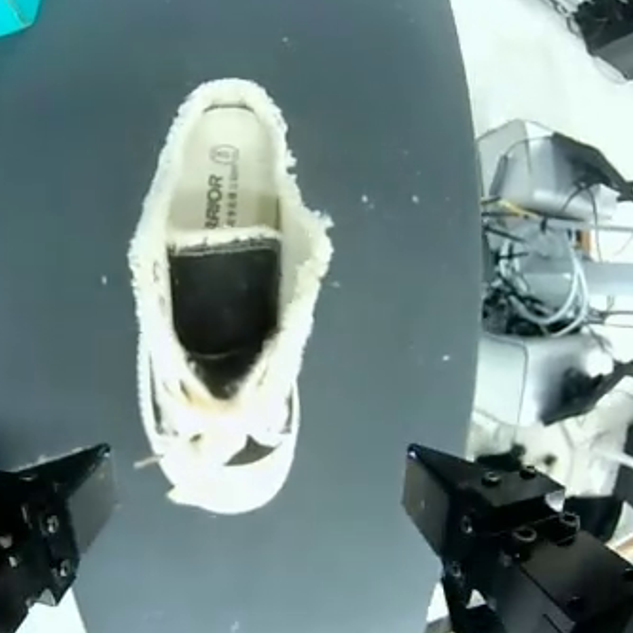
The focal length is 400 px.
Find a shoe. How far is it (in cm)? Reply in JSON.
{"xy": [222, 323], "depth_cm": 20.0}
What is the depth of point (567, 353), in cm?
82.2
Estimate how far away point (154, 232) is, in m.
0.165
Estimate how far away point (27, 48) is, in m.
0.221
